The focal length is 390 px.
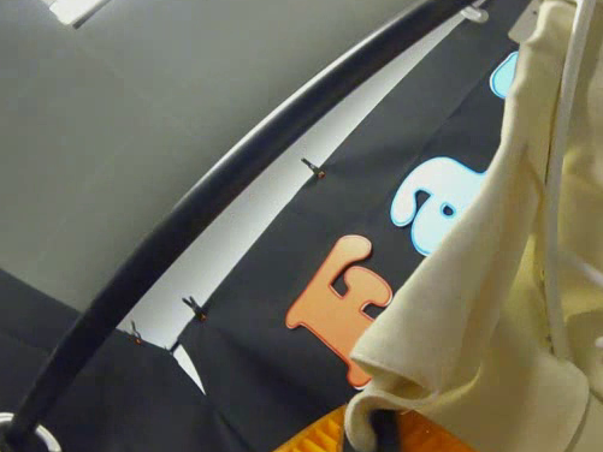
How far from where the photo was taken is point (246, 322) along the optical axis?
1.01 m

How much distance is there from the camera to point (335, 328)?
0.82 meters

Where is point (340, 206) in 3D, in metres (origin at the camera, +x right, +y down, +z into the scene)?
(0.100, -0.059, 1.000)

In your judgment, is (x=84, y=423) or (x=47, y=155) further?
(x=47, y=155)

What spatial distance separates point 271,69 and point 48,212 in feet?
4.29

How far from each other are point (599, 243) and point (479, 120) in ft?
2.58

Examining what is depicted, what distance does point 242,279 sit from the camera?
3.619 ft

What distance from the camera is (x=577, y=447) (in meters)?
0.14

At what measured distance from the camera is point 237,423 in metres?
0.85

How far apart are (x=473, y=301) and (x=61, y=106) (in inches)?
67.64

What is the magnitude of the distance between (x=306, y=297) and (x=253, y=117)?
1.26 metres

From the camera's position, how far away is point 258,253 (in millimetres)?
1117

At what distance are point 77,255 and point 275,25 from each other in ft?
5.13

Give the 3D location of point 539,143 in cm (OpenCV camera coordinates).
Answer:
(9.9, -4.1, 13.7)

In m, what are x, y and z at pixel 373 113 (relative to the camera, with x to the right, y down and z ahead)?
(0.208, -0.385, 1.095)

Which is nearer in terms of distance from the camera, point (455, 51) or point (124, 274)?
point (124, 274)

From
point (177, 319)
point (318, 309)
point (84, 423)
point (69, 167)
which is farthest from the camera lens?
point (69, 167)

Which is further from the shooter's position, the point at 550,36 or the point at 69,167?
the point at 69,167

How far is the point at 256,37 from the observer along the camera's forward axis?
5.439ft

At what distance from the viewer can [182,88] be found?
5.208ft

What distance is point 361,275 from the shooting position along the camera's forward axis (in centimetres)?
84.7

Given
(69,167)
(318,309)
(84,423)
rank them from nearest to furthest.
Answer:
1. (84,423)
2. (318,309)
3. (69,167)

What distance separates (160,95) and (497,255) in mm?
1718
